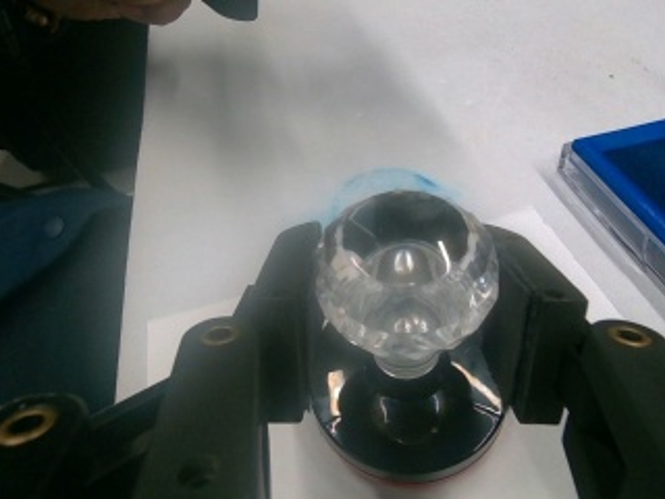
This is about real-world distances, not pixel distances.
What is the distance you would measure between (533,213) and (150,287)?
0.479 ft

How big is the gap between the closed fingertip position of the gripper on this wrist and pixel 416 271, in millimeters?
44

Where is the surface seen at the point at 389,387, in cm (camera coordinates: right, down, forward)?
(1.1, 2.7, 8.7)

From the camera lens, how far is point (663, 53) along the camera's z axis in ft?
0.762

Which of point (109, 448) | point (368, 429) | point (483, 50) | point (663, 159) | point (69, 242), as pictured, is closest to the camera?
point (109, 448)

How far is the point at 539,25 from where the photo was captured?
26.9cm

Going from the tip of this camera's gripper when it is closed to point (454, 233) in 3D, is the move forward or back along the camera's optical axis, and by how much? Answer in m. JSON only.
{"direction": "back", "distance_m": 0.041}

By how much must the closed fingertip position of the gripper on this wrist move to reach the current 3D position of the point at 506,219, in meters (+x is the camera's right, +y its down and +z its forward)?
(0.050, -0.018, 0.056)

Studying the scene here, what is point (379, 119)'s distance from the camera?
22.2 centimetres

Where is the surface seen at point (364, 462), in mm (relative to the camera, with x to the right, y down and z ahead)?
(6, 41, 87)

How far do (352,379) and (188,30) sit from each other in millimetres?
312

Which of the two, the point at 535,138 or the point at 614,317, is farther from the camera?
the point at 535,138

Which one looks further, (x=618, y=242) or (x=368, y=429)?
(x=618, y=242)

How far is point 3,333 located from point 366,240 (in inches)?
7.84

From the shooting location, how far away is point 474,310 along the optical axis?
0.225ft

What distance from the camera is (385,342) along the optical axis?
0.067 m

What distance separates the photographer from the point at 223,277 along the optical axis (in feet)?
0.551

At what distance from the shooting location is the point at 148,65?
29.1 cm

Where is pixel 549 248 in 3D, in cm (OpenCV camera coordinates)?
(7.8, 0.0, 15.6)

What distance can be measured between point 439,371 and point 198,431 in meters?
0.051

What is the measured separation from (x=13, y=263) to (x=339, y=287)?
21.4cm

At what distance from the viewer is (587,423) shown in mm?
65

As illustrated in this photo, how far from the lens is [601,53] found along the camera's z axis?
239mm

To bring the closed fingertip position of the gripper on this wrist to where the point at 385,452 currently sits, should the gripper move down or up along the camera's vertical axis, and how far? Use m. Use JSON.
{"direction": "down", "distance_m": 0.033}

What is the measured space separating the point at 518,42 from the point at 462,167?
0.121 m

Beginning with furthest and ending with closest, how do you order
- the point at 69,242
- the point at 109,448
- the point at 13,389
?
the point at 69,242
the point at 13,389
the point at 109,448

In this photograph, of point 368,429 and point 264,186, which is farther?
point 264,186
